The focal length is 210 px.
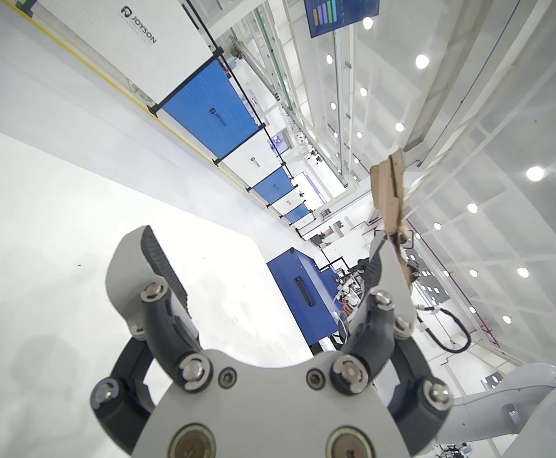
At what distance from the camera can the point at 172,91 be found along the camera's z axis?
2460 mm

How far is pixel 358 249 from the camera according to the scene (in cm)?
624.3

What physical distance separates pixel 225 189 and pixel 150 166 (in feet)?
5.611

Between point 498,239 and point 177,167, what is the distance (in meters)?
5.631

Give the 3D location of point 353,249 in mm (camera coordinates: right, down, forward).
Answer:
(2519, 460, 6278)

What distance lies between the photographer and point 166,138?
250.7cm

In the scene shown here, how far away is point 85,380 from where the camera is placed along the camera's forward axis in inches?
7.50

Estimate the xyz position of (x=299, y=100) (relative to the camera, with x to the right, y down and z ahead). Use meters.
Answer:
(0.848, -3.887, 5.909)

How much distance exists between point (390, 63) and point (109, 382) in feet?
16.496

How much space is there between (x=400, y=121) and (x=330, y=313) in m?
4.806

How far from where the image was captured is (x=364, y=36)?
3.538 metres

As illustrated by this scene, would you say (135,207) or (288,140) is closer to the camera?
(135,207)

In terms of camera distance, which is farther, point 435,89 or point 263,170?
point 263,170

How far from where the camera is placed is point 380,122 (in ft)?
15.308

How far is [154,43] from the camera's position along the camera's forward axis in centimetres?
194.5

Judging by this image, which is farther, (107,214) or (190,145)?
(190,145)

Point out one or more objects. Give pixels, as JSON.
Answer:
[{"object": "carton", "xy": [389, 195]}]

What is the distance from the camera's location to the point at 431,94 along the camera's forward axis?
3.135 metres
